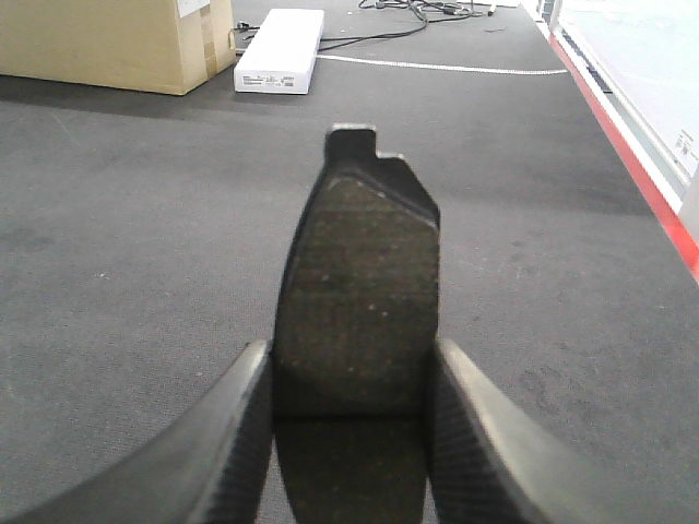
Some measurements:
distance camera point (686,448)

~392 millimetres

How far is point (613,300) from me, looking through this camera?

~530 millimetres

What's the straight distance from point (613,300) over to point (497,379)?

~172 millimetres

